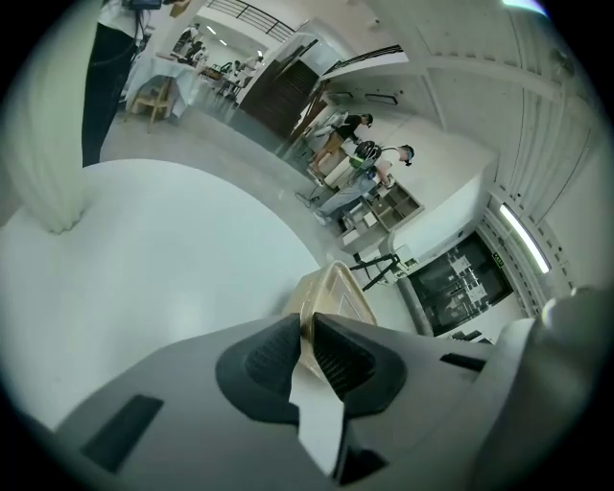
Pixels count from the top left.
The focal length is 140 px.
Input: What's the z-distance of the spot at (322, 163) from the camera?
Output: 10.5 ft.
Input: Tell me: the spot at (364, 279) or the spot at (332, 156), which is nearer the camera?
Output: The spot at (364, 279).
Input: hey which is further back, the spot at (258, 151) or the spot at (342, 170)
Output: The spot at (342, 170).
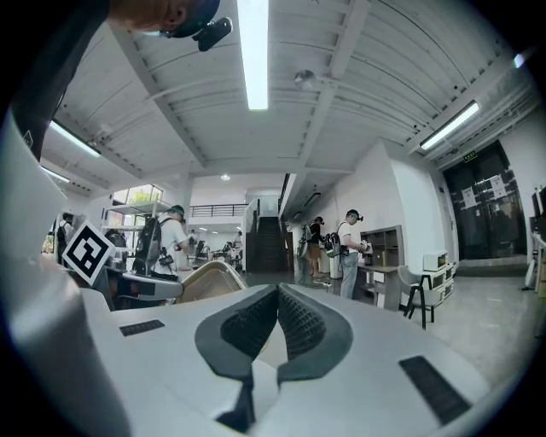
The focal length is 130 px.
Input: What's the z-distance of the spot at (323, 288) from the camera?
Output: 7.5 ft.
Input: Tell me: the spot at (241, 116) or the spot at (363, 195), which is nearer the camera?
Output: The spot at (241, 116).
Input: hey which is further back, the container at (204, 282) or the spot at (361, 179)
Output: The spot at (361, 179).
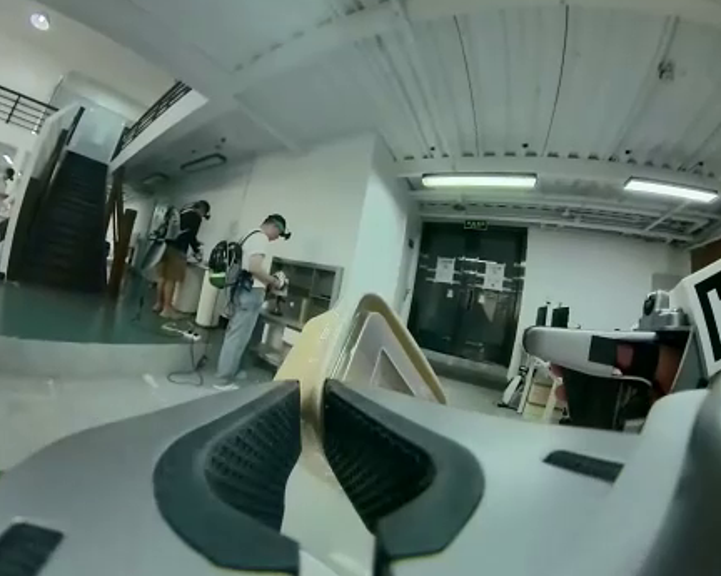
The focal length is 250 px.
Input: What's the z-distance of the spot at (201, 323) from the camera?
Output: 9.3 ft.
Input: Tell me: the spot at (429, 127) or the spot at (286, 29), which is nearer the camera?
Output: The spot at (286, 29).
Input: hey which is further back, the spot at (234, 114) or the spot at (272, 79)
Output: The spot at (234, 114).
